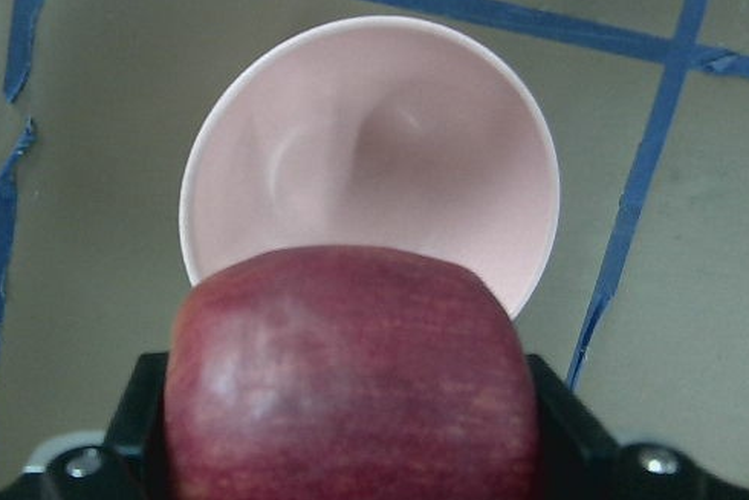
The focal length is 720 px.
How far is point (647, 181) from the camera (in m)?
0.29
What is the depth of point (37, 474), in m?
0.10
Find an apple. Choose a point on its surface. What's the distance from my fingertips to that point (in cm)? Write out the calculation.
Where the fingertips would meet: at (339, 389), depth: about 15.9 cm
Apple: at (352, 402), depth: about 12.1 cm
Forward = object depth - fingertip depth = 12.1 - 15.9 = -3.8 cm
Right of the fingertips: about -0.1 cm
Down from the fingertips: about -0.7 cm
Straight-line distance = sqrt(forward^2 + right^2 + down^2) = sqrt((-3.8)^2 + (-0.1)^2 + (-0.7)^2) = 3.9 cm
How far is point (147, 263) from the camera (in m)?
0.27
